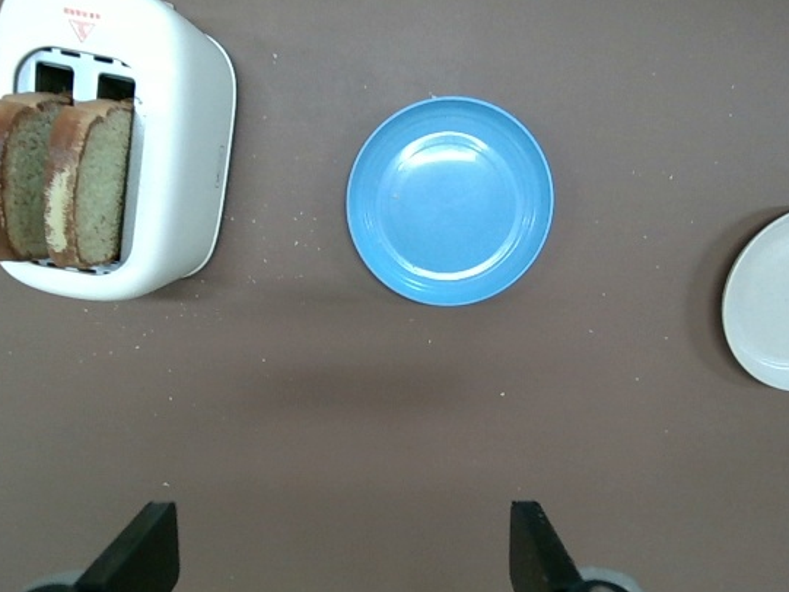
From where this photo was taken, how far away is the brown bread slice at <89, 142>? About 33.2 cm
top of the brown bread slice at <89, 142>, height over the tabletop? About 23.5 cm
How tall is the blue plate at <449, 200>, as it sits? About 2.1 cm
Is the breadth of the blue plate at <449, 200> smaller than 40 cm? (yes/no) Yes
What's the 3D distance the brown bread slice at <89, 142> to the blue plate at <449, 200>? About 32.8 cm
